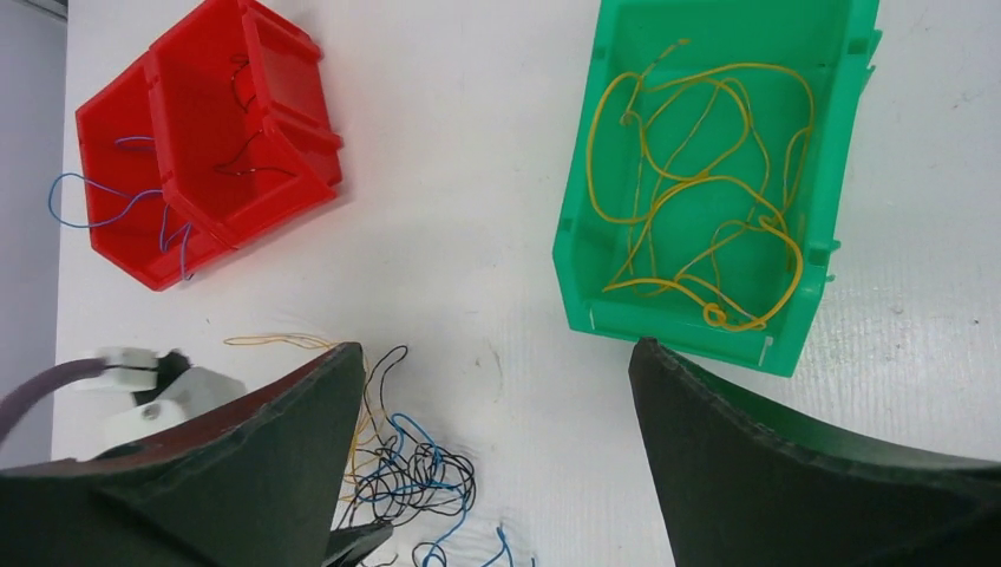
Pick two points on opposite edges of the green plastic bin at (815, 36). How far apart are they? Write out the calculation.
True span ≈ 11.9 cm
Edge pixels: (578, 137), (839, 190)
Span in the image = sqrt((839 - 578)^2 + (190 - 137)^2) = 266 px
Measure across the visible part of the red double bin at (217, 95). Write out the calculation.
True span ≈ 18.4 cm
Edge pixels: (151, 46), (254, 239)
Span in the image = sqrt((254 - 151)^2 + (239 - 46)^2) = 219 px
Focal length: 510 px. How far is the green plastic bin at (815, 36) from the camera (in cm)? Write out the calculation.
Distance from the camera = focal length * true span / span in the image = 510 * 11.9 / 266 = 22.8 cm
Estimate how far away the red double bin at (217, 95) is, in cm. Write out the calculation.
Distance from the camera = focal length * true span / span in the image = 510 * 18.4 / 219 = 42.8 cm
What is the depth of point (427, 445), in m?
0.380
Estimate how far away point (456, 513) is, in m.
0.367
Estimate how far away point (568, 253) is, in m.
0.259
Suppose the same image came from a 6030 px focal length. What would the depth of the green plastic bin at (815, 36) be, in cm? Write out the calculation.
Distance from the camera = focal length * true span / span in the image = 6030 * 11.9 / 266 = 269.8 cm
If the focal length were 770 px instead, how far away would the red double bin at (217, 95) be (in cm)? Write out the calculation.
Distance from the camera = focal length * true span / span in the image = 770 * 18.4 / 219 = 64.7 cm
